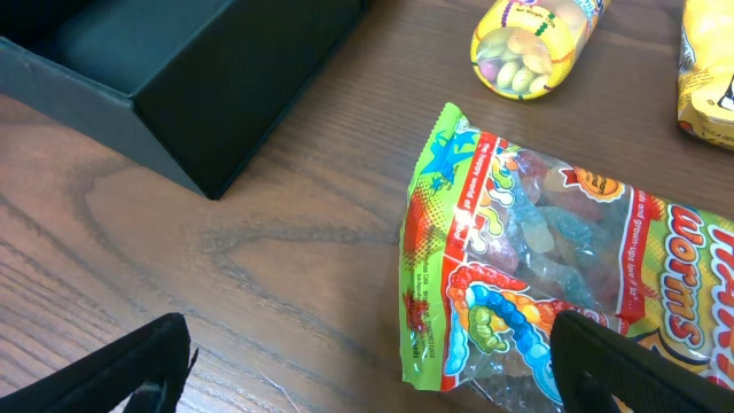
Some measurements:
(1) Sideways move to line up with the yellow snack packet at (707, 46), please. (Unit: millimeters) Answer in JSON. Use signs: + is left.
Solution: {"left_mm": -193}
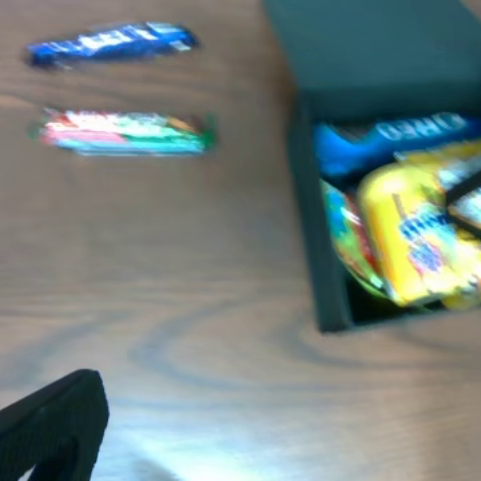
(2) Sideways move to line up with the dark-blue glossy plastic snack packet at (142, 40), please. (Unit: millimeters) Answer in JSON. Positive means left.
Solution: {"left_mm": 136}
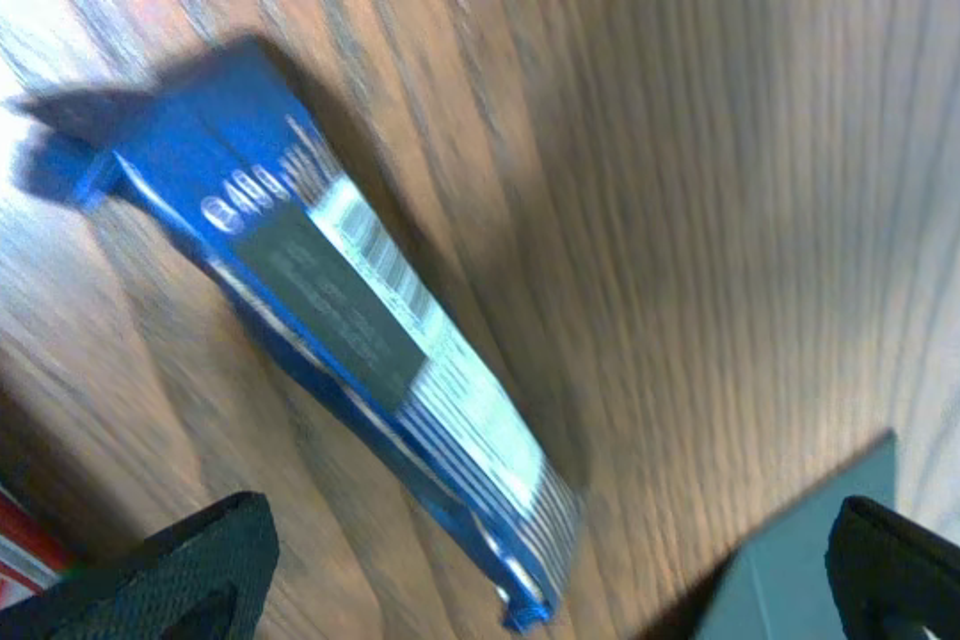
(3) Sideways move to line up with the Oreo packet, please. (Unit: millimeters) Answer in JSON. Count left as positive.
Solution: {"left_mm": 43}
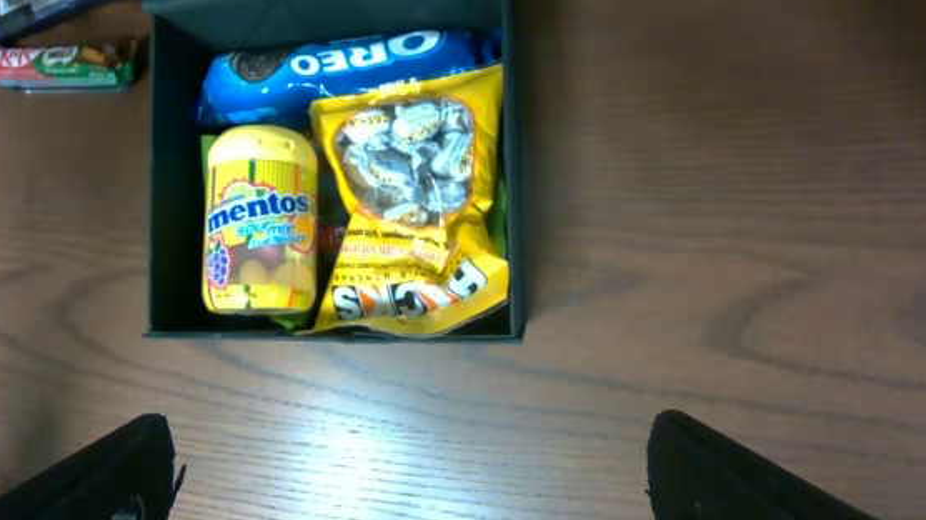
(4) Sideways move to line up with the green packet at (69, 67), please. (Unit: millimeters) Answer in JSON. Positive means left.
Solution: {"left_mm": 237}
